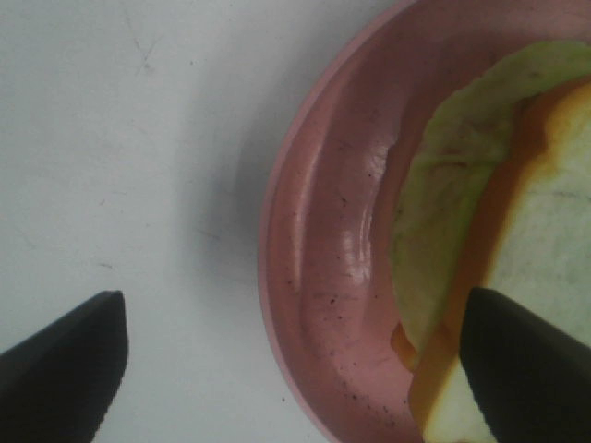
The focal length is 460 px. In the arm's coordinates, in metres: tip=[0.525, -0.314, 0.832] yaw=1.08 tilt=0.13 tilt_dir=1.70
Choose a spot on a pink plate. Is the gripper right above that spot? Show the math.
Pink plate: at (324, 276)
Going straight down, the gripper lands at: (274, 234)
Offset right in the picture ≈ 0.021 m
Offset up in the picture ≈ -0.020 m
Picture right, in the arm's axes = (cos(yaw), sin(yaw)) = (cos(1.08), sin(1.08)) = (0.471, 0.882)
Picture up, in the arm's axes = (-sin(yaw), cos(yaw)) = (-0.882, 0.471)
Move = offset right · picture right + offset up · picture up = 0.021 · (0.471, 0.882) + (-0.020) · (-0.882, 0.471) = (0.028, 0.009) m
Goal = tip + move = (0.525, -0.314) + (0.028, 0.009) = (0.553, -0.305) m
Length of the move = √(0.028² + 0.009²) = 0.029 m
Lined up (within 0.02 m)? 0.029 ≥ 0.02, so no
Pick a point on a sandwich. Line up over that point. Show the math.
Sandwich: at (555, 232)
Going straight down, the gripper lands at: (274, 234)
Offset right in the picture ≈ 0.083 m
Offset up in the picture ≈ 0.016 m
Picture right, in the arm's axes = (cos(yaw), sin(yaw)) = (cos(1.08), sin(1.08)) = (0.471, 0.882)
Picture up, in the arm's axes = (-sin(yaw), cos(yaw)) = (-0.882, 0.471)
Move = offset right · picture right + offset up · picture up = 0.083 · (0.471, 0.882) + 0.016 · (-0.882, 0.471) = (0.025, 0.081) m
Goal = tip + move = (0.525, -0.314) + (0.025, 0.081) = (0.550, -0.233) m
Length of the move = √(0.025² + 0.081²) = 0.085 m
Lined up before the move (within 0.02 m)? 0.085 ≥ 0.02, so no
